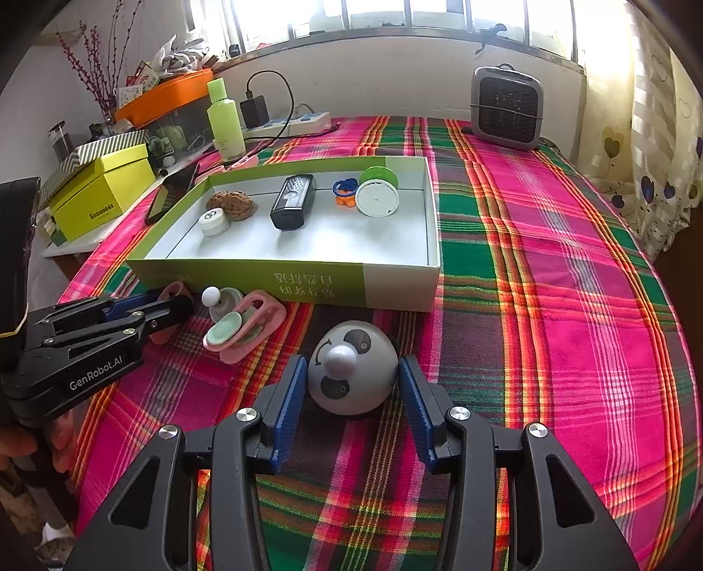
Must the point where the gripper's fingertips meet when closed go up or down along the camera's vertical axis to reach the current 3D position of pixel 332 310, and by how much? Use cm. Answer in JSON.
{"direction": "up", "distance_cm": 2.7}

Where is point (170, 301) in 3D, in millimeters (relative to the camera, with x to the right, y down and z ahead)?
(-117, 5, 150)

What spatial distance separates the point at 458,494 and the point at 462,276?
141mm

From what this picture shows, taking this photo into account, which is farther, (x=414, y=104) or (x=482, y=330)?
(x=414, y=104)

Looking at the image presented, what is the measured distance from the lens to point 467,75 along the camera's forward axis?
1.334 feet

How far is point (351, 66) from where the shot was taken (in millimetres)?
454

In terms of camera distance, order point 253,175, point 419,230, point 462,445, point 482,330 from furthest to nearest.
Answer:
point 253,175 > point 419,230 > point 482,330 > point 462,445

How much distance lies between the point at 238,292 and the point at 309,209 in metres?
0.108

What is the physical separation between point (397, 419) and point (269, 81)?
0.745 meters

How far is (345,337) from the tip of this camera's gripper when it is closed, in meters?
0.019

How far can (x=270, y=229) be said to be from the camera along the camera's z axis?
221 mm

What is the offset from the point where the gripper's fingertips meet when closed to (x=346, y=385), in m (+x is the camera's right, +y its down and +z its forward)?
(-0.002, 0.002, -0.018)

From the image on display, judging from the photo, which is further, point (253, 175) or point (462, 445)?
point (253, 175)

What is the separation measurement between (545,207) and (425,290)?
200 mm

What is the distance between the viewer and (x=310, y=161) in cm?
23.4

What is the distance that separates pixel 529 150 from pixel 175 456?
0.505 m

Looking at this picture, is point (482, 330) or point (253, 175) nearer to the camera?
point (482, 330)

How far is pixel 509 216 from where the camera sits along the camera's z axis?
203 mm

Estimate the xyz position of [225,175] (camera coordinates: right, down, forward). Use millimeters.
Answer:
(-137, -133, 258)

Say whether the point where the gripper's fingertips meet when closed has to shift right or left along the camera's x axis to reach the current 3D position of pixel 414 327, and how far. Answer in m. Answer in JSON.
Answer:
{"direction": "right", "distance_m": 0.035}

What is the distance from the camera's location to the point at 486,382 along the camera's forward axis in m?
0.118

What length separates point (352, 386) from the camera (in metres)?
0.111

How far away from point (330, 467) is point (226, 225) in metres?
0.219

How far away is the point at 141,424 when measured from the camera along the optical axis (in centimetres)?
11.7

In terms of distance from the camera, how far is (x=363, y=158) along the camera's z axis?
0.222 meters

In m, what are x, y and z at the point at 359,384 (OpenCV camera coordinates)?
(0.004, 0.038, 0.111)

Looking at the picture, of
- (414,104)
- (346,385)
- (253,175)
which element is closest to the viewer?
(346,385)
